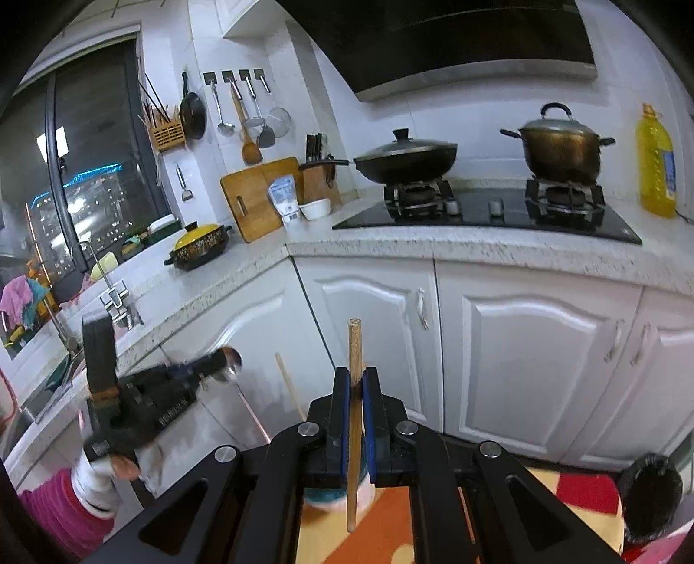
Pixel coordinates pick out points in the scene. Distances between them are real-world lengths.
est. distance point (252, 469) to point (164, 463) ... 782mm
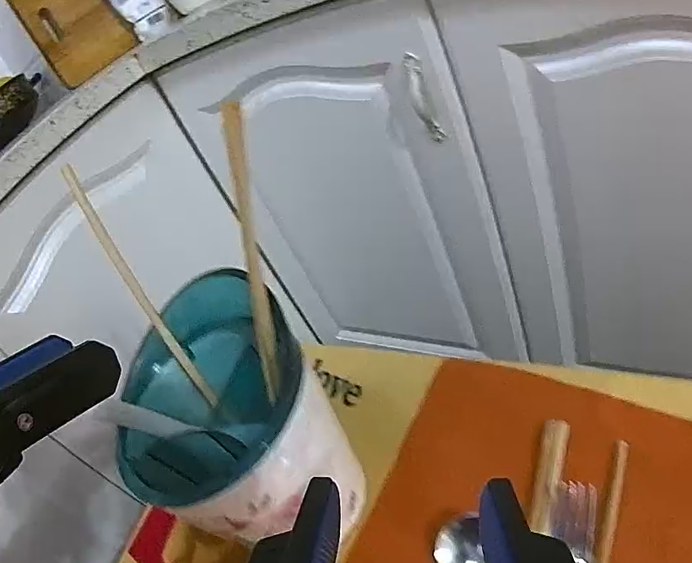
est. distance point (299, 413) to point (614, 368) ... 621mm
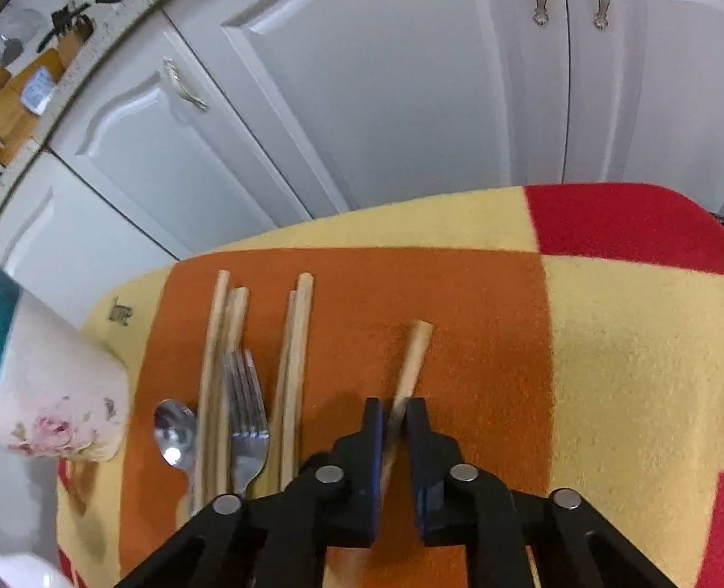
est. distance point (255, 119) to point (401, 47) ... 230mm
